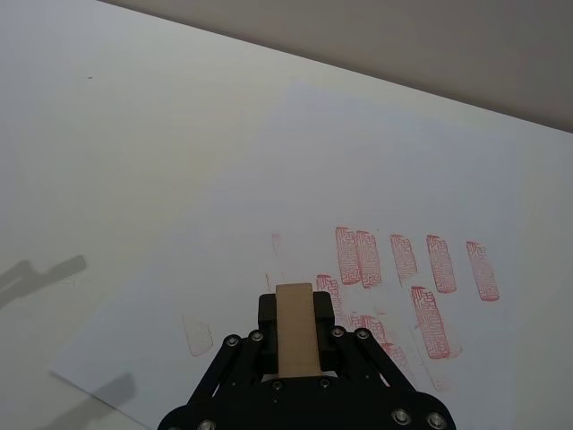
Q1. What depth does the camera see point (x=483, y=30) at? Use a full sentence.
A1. Point (x=483, y=30) has a depth from the camera of 11.5 inches.

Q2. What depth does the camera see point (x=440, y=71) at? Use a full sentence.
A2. Point (x=440, y=71) has a depth from the camera of 13.0 inches.

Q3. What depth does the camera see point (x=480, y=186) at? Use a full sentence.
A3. Point (x=480, y=186) has a depth from the camera of 9.4 inches.

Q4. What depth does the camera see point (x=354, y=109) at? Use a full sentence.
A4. Point (x=354, y=109) has a depth from the camera of 11.2 inches.

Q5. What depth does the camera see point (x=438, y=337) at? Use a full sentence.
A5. Point (x=438, y=337) has a depth from the camera of 6.9 inches.

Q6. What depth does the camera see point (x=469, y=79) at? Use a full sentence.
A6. Point (x=469, y=79) has a depth from the camera of 12.8 inches.

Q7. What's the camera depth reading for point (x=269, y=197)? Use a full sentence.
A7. In camera coordinates, point (x=269, y=197) has a depth of 9.0 inches.

